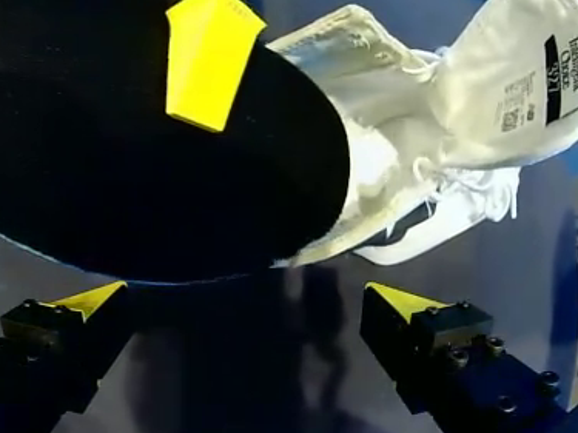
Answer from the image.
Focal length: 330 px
Q1. Which sits in front relative to the camera, the point at (506, 174) or the point at (231, 60)? Return JSON.
A1. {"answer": "point at (231, 60)"}

Q2. Depth of the point at (194, 430) from the viewer (inches)? Return JSON.
A2. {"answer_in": 6.9}

Q3. Compare the point at (53, 344) with the point at (325, 426): which one is closer to the camera? Return JSON.
A3. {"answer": "point at (53, 344)"}

Q4. farther from camera: the point at (139, 310) than the point at (133, 110)? Return JSON.
A4. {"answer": true}

